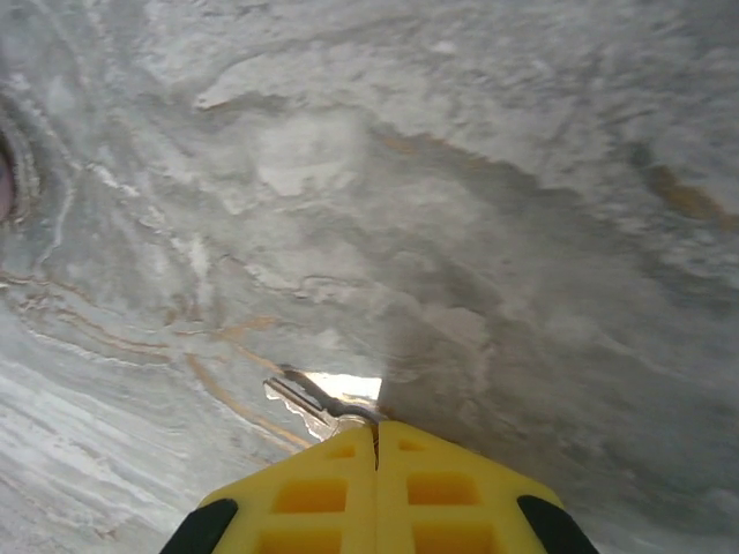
Query: Is the point at x=238, y=271 nearer to the camera than the point at x=672, y=105, or the other way round?
Result: It looks like the point at x=672, y=105 is nearer.
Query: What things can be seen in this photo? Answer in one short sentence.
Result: A key held by a gripper over a marbled stone-like surface, with part of a round object at the left edge.
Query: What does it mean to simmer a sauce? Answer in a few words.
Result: Cook it gently just below boiling
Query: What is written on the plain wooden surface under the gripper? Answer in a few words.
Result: It's marbled, not plain wood, with no writing.
Query: How far apart are the point at x=238, y=271 and the key at x=310, y=396 in real space, point to point (m)?
Result: Close to 0.032 m.
Query: Let me know the depth of the key at x=310, y=396. Answer in m.
Result: It's 0.101 m away.
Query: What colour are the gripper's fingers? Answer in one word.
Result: Yellow
